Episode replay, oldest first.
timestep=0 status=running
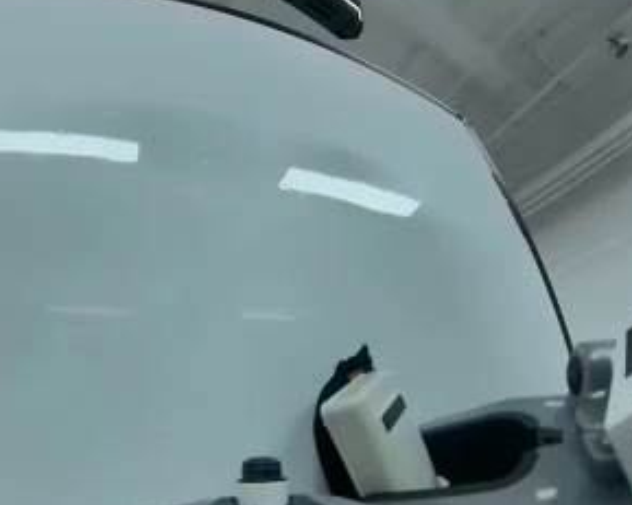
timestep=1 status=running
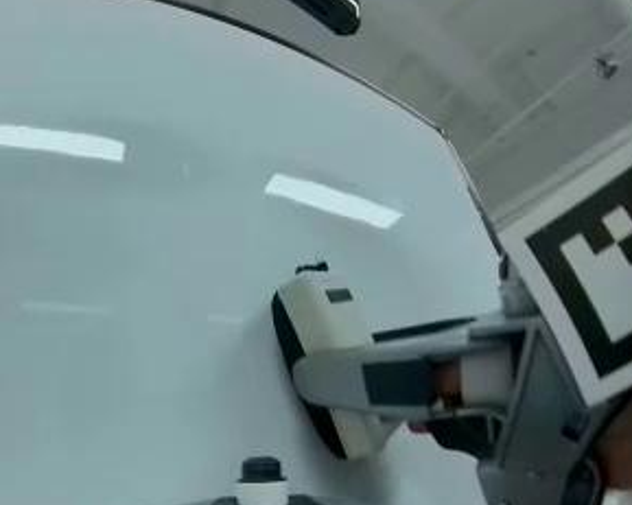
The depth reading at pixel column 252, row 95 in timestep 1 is 33 cm.
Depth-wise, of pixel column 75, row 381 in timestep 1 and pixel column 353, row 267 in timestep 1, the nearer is pixel column 75, row 381 in timestep 1.
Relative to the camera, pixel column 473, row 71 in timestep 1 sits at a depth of 163 cm.
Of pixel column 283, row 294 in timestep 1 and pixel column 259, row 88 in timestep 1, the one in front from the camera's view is pixel column 283, row 294 in timestep 1.
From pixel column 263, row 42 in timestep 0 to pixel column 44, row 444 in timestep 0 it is 44 cm.
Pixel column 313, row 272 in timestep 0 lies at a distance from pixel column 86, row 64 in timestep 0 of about 25 cm.
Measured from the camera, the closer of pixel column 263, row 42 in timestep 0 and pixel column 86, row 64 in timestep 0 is pixel column 86, row 64 in timestep 0.
